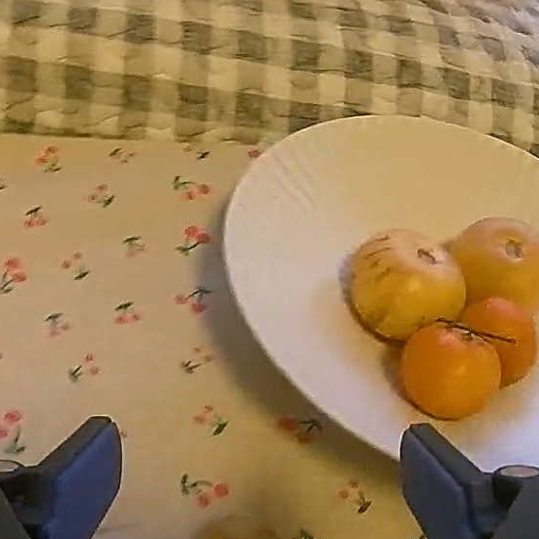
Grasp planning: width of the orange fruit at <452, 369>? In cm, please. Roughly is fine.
4 cm
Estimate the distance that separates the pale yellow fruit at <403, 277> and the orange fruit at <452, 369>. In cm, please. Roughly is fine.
5 cm
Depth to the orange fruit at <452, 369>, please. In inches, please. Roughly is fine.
10 in
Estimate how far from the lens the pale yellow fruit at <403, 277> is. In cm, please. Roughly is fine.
29 cm
